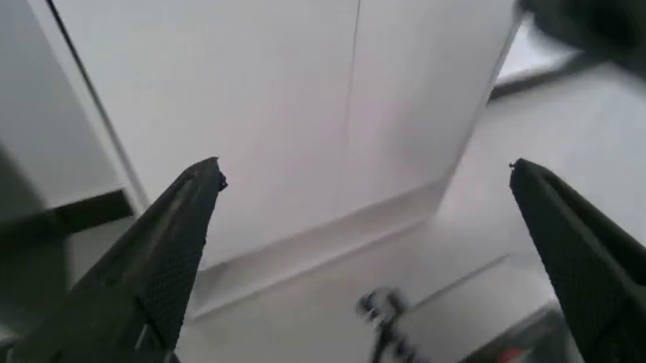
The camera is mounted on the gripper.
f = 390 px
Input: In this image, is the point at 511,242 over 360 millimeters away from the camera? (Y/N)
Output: Y
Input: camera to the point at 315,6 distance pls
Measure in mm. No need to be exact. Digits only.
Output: 297
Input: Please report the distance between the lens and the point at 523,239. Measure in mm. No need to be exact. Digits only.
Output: 695
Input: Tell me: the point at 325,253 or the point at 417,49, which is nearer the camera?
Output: point at 417,49
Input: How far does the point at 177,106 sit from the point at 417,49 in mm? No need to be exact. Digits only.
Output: 236
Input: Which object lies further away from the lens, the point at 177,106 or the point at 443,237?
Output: point at 443,237
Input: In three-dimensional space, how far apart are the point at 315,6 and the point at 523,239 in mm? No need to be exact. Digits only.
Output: 596
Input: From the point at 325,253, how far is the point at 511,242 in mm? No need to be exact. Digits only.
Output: 338
